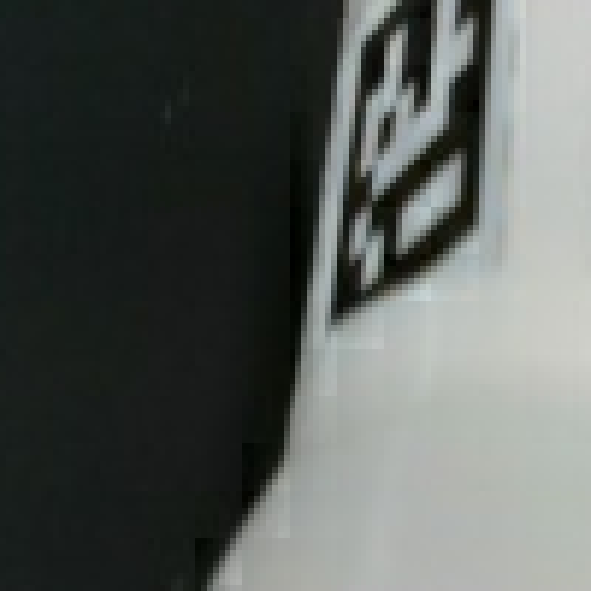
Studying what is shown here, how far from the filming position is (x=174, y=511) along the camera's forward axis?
114mm

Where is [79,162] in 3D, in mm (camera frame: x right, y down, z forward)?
(-28, -10, 127)

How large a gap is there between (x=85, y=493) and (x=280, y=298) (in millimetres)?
26

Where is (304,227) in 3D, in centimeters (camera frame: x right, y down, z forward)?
(0.1, -0.5, 11.9)

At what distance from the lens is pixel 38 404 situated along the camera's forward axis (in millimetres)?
121

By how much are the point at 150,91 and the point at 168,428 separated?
27 mm

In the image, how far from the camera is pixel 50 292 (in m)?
0.12

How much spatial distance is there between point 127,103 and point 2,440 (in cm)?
2.8

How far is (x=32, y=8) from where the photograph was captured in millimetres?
134

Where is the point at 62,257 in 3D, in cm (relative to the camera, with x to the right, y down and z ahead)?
(-2.9, -0.3, 12.5)

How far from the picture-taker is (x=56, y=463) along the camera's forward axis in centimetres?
11.9

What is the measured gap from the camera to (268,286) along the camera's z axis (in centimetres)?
11.8

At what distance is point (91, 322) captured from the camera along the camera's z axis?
12.2cm

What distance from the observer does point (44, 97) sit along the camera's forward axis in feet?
0.43

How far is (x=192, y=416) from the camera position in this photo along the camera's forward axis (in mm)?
116
